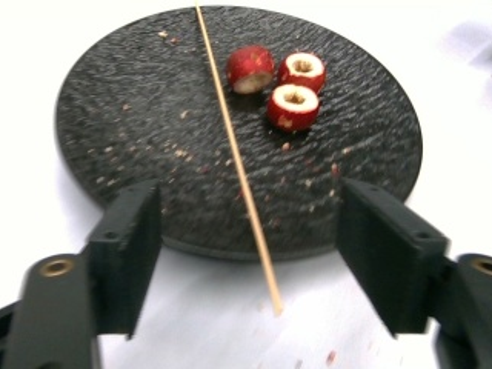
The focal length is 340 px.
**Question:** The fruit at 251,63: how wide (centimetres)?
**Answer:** 2.9

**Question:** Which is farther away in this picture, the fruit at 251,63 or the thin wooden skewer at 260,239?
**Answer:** fruit

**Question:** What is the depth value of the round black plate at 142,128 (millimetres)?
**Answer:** 189

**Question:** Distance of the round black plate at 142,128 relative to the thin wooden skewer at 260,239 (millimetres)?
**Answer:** 94

